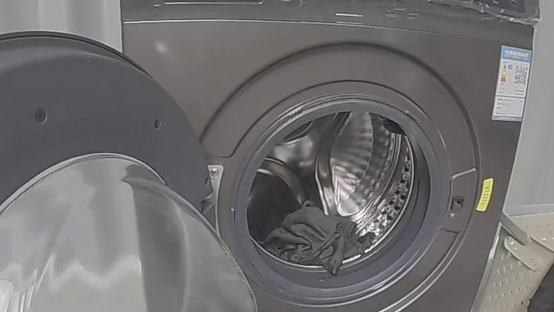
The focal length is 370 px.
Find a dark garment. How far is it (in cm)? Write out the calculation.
Pixel: (311, 235)
Endpoints: (280, 224), (351, 252)
Apparent size = sqrt((351 - 280)^2 + (252 - 224)^2) = 76 px
Actual size ≈ 13.8 cm
Depth = focal length * actual size / apparent size = 370 * 13.8 / 76 = 67.2 cm
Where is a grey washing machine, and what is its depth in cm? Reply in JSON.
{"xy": [345, 70], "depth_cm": 46.4}
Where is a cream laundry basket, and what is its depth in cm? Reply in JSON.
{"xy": [532, 219], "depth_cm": 79.2}
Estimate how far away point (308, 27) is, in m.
0.43
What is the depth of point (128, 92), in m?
0.29
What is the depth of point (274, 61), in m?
0.45
